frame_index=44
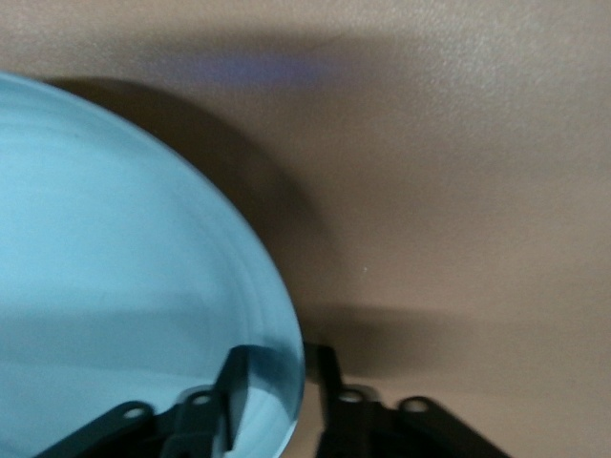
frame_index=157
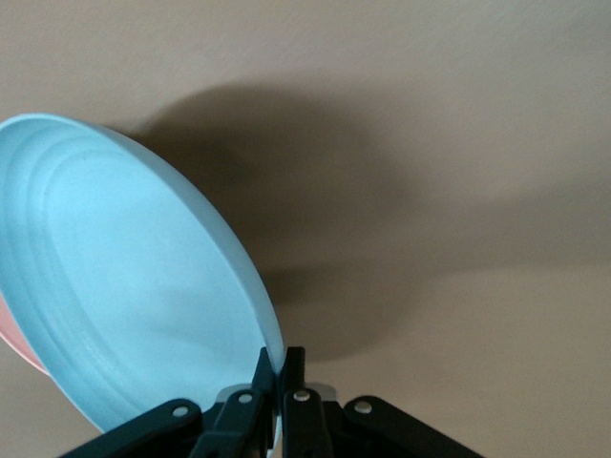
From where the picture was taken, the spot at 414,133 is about 19.8 cm away.
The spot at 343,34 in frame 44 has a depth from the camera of 10.4 cm.
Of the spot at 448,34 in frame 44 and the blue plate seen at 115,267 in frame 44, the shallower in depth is the spot at 448,34 in frame 44.
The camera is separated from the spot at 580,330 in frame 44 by 13.4 cm.
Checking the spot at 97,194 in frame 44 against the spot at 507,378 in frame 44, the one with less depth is the spot at 97,194 in frame 44.
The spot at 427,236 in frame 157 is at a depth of 22.1 cm.
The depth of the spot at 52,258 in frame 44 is 13.5 cm.
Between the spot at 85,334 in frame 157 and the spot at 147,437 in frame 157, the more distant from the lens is the spot at 85,334 in frame 157.
